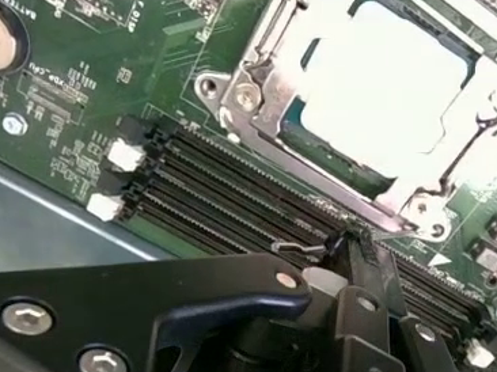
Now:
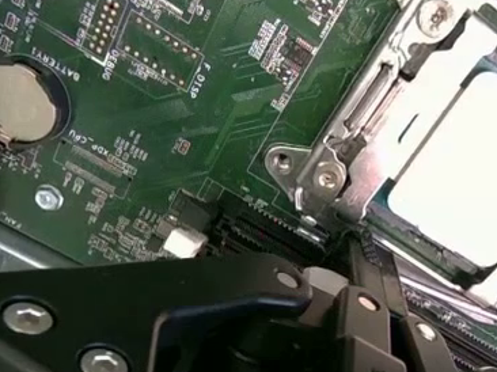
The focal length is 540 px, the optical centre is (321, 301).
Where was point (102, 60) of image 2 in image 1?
[53, 0]
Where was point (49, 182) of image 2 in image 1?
[15, 110]
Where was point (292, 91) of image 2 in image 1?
[213, 24]
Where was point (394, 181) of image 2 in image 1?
[304, 101]
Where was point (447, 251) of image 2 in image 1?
[356, 166]
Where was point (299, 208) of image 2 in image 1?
[224, 126]
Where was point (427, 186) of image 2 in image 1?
[328, 103]
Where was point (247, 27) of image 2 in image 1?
out of view
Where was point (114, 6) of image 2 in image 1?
out of view
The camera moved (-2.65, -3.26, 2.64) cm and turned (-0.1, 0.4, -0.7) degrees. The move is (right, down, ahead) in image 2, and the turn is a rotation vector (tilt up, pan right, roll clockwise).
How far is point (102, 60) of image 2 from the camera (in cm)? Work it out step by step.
Same point in image 1: (53, 0)
Lens distortion: too large to triangulate
Depth by eye ≈ 13.8 cm
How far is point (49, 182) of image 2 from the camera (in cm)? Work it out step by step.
Same point in image 1: (15, 110)
Lens distortion: small
With the camera's turn undone = (15, 110) rotated by (0.1, -0.4, 0.7) degrees = (12, 104)
Parallax in y = 104 - 182 = -78 px
Pixels from centre = 104 - 301 = -197 px
Depth = (focal length * move down - pixels from centre * move ahead) / parallax = (540 * (-3.26) - (-197) * 2.64) / (-78) = (-1760.4 - (-520.08)) / (-78) = -1240.32 / (-78) = 15.9 cm
